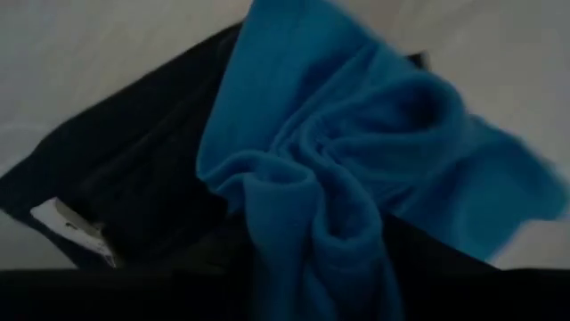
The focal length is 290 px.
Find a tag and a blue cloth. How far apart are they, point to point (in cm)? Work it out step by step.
Tag: at (52, 213), depth ≈ 13.8 cm
Blue cloth: at (345, 142), depth ≈ 11.5 cm
Offset across the image ≈ 14.1 cm
Depth offset = 13.8 - 11.5 = 2.3 cm
Straight-line distance = sqrt(offset across the image^2 + depth offset^2) = sqrt(14.1^2 + 2.3^2) = 14.3 cm
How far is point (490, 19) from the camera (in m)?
0.188
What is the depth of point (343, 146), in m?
0.115
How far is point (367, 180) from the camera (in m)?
0.117
